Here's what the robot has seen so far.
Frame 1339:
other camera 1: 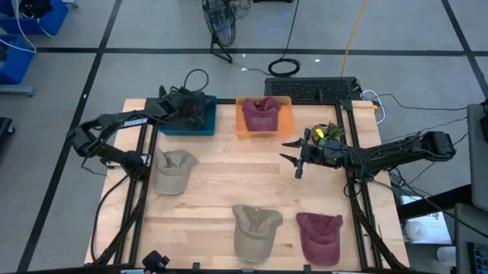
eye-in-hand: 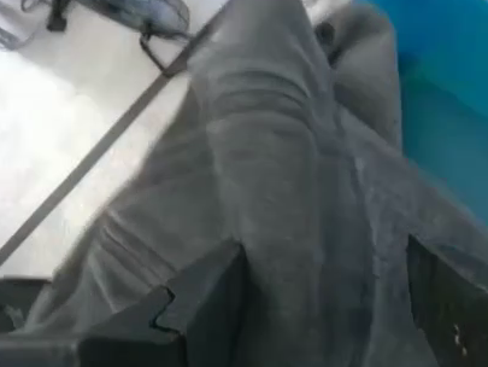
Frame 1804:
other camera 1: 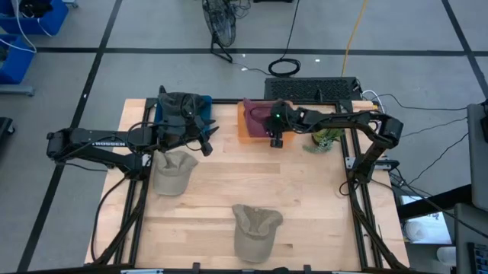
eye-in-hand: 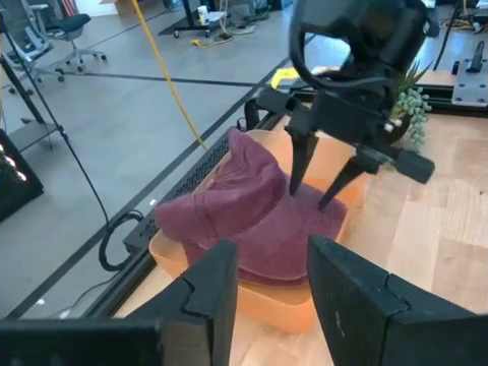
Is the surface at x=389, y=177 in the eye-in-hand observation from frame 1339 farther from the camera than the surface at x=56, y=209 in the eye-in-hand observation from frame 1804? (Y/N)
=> N
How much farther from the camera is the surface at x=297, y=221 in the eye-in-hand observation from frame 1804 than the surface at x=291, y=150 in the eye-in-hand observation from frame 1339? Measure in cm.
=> 23.8 cm
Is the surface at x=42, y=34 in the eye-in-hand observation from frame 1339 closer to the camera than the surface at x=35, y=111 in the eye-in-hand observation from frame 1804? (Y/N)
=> Y
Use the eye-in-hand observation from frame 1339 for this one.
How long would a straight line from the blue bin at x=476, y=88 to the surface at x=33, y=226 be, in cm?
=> 181.6 cm
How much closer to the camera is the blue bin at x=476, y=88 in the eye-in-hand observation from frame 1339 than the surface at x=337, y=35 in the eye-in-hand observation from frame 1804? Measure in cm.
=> 9.7 cm
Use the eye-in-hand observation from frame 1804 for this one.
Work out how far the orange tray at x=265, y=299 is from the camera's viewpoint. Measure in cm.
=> 28.5 cm
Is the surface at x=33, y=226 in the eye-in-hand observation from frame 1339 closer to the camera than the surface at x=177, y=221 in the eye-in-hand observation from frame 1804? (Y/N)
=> N
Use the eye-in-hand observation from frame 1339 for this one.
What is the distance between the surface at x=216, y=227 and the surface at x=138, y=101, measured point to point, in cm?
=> 158.0 cm
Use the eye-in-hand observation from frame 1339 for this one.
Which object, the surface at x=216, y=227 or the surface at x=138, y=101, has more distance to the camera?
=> the surface at x=138, y=101
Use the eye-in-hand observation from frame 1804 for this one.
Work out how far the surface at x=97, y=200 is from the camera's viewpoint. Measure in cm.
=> 202.0 cm
